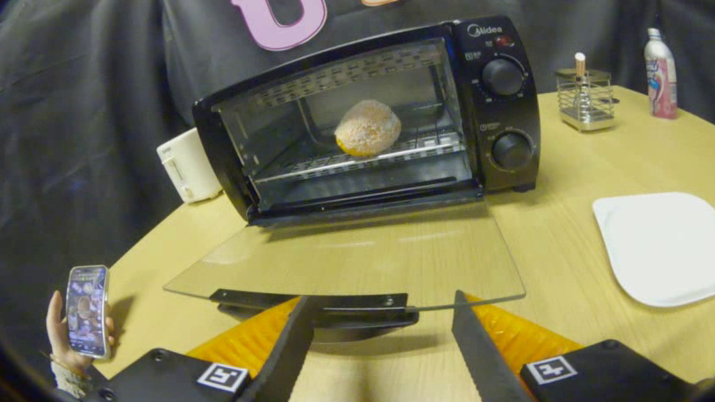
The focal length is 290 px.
(1) Of pixel 549,163 and pixel 505,44, which lies nearer to the camera?
Solution: pixel 505,44
(2) Determine whether the black toaster oven at 378,113 is located at a distance greater than 600 millimetres from the camera.
Solution: nope
(3) How far away from the viewer does pixel 183,29 sit (mm)?
Solution: 705 millimetres
